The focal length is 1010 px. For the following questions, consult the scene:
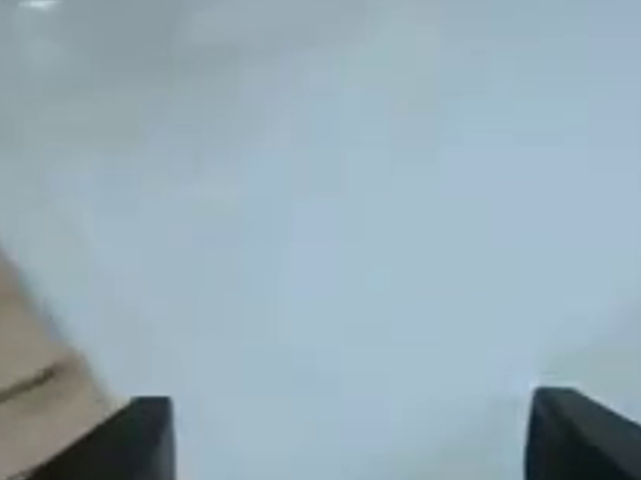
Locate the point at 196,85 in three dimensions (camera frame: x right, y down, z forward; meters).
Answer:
(-0.026, -0.031, 0.204)

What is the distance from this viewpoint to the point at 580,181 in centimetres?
26.2

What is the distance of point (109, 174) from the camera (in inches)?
8.03

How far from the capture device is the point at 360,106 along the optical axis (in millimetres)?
223

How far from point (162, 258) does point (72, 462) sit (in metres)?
0.13

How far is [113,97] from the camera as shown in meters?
0.20

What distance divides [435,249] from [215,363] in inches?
2.40

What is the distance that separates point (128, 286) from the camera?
0.714 ft

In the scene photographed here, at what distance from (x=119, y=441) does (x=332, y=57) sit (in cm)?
13.9

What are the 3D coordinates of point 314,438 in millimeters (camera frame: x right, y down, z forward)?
(-2, 51, 258)

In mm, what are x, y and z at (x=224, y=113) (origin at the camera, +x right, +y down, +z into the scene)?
(-21, -26, 210)

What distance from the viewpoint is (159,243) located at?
0.21m

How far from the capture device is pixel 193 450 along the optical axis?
24.3 centimetres

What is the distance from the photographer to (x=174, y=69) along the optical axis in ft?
0.66

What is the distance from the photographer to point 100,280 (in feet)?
0.70
